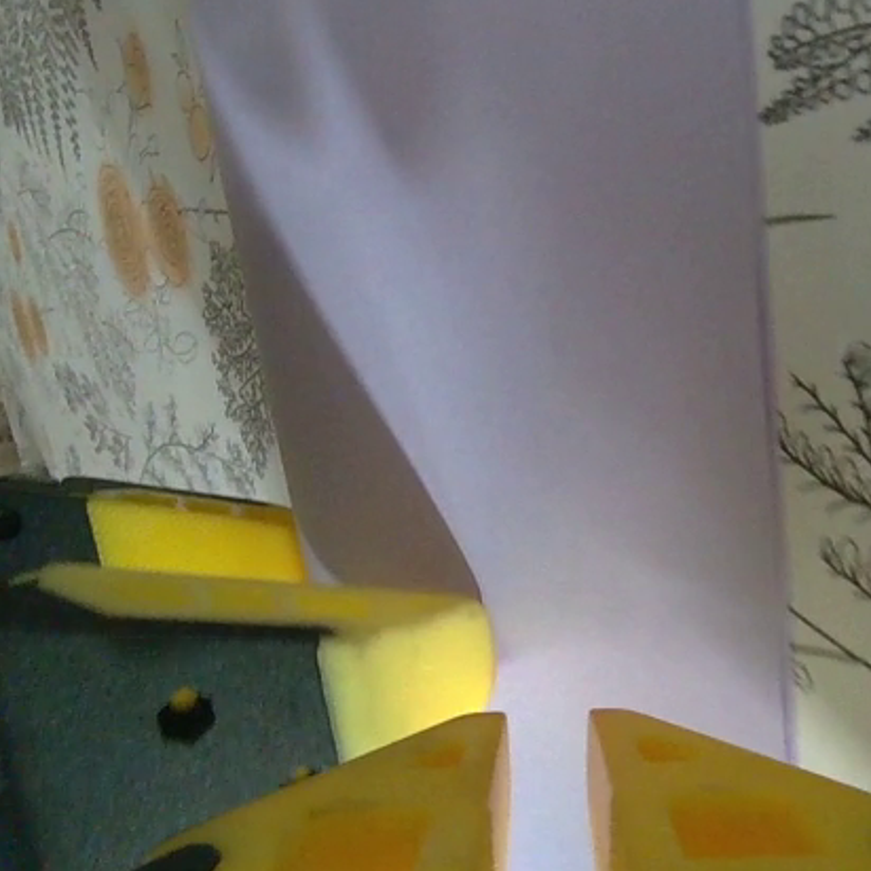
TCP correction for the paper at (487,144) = left: 0.8 centimeters / up: 6.0 centimeters
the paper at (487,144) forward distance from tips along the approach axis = 4.6 centimeters
